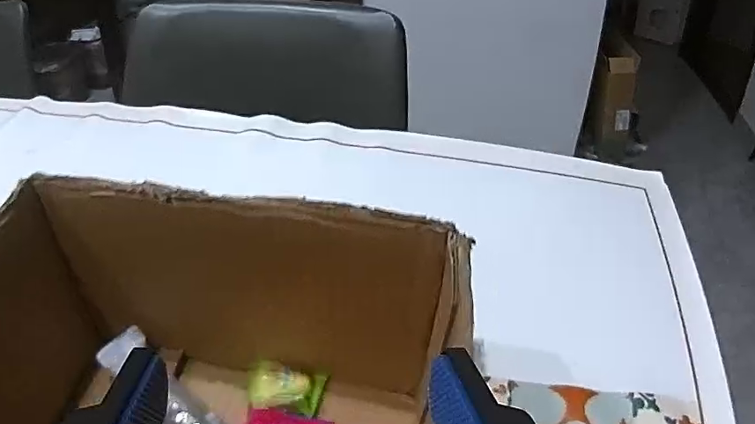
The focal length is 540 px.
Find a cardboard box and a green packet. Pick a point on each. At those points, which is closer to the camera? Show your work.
Cardboard box: at (615, 76), depth: about 116.5 cm
Green packet: at (272, 385), depth: about 31.9 cm
Comparison: 31.9 < 116.5
Closer to the camera: green packet
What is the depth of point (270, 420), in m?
0.283
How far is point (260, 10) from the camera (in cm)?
63.3
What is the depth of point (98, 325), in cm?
35.5
